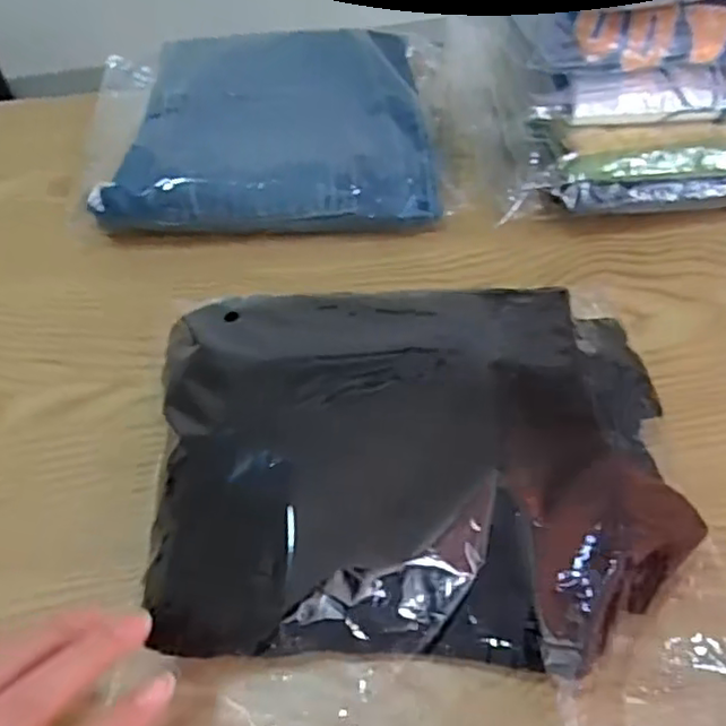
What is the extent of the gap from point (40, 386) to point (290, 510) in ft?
0.765

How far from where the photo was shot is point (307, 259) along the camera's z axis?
0.491m

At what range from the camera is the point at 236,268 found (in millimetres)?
490

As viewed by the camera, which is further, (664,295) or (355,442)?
(664,295)

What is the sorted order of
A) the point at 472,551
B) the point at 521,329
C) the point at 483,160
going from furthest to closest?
1. the point at 483,160
2. the point at 521,329
3. the point at 472,551

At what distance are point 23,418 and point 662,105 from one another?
43.3cm

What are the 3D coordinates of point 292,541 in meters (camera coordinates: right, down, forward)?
(-0.028, 0.071, 0.284)

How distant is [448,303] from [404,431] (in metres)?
0.083

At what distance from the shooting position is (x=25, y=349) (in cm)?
46.4

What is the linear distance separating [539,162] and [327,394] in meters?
0.237

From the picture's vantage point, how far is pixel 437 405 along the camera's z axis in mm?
321

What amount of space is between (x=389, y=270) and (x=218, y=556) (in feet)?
0.811

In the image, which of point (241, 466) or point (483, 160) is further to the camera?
point (483, 160)

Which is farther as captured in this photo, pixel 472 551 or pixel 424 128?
pixel 424 128

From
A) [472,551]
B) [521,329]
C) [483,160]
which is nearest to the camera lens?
[472,551]

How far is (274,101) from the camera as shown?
53.0cm

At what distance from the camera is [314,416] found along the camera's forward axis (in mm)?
311

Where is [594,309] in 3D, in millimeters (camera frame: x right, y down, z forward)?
(140, -33, 433)

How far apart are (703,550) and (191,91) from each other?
17.95 inches

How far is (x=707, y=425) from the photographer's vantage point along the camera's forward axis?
40.2 centimetres

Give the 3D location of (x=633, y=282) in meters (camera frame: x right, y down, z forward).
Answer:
(0.173, -0.052, 0.456)

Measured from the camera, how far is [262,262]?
49.3 cm

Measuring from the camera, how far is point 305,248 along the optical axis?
0.497m
